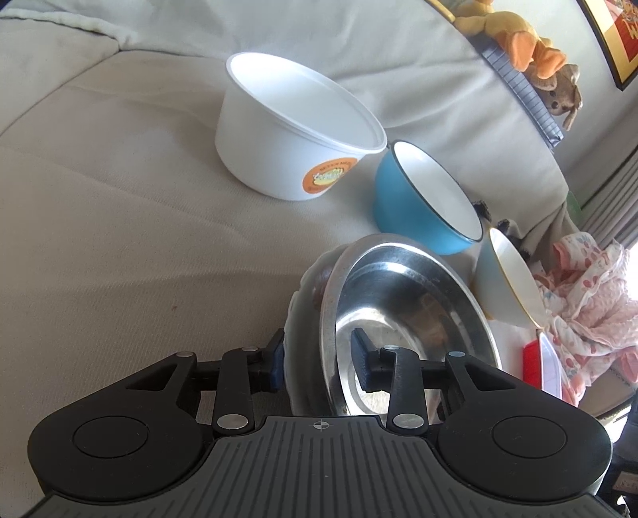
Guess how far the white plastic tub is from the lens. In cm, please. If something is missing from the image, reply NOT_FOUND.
I'd say 17.2 centimetres.

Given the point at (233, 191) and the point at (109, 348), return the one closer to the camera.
Pretty sure it's the point at (109, 348).

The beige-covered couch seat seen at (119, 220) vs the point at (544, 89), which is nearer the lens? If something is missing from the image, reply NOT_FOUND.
Looks like the beige-covered couch seat seen at (119, 220).

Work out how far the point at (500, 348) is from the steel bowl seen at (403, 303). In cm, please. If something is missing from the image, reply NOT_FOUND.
Estimated: 24.7 centimetres.

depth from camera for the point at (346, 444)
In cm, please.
Its depth is about 5.4 centimetres.

